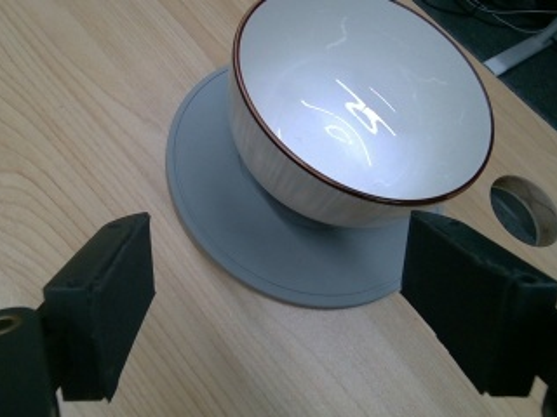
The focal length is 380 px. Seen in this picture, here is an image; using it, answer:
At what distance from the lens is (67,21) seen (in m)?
0.213

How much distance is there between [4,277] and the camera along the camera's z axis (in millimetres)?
150

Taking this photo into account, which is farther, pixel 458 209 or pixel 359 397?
pixel 458 209

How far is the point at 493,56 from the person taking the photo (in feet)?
4.752

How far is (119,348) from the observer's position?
0.074 meters

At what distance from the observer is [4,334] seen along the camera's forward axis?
0.056 meters

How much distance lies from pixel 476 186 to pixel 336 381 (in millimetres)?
158

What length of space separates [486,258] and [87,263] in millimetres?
77

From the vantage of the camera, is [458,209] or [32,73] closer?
[32,73]

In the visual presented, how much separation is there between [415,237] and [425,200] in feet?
0.160

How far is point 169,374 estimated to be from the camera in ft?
0.506

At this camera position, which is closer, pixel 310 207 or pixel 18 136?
pixel 310 207

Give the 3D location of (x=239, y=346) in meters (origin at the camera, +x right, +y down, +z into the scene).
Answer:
(-0.018, 0.062, 0.167)

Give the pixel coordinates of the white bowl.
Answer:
(361, 108)

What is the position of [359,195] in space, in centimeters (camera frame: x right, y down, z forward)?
(2.8, -0.5, 13.4)

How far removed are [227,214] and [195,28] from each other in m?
0.134

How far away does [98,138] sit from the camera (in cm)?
18.9

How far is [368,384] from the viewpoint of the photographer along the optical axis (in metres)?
0.178
